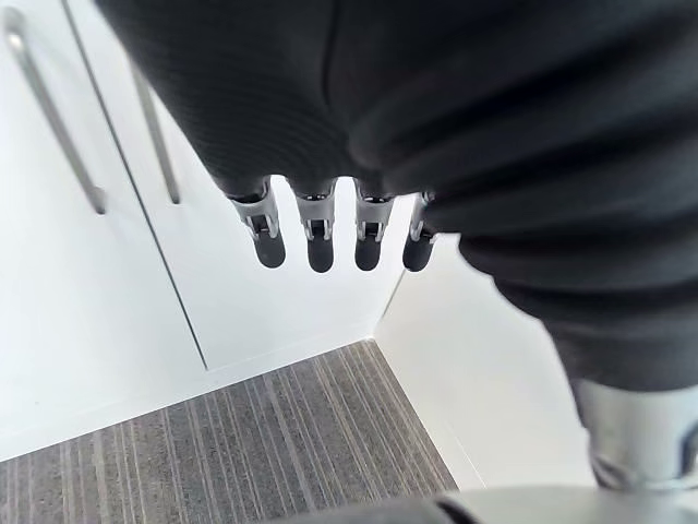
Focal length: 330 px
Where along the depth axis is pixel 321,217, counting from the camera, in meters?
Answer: approx. 0.143 m
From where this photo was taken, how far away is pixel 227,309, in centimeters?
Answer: approx. 49.0 cm
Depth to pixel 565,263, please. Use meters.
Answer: approx. 0.059 m
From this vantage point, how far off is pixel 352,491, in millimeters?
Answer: approx. 592 mm
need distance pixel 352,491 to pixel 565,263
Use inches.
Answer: approx. 26.2 in
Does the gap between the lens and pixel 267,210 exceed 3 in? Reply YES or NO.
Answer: YES
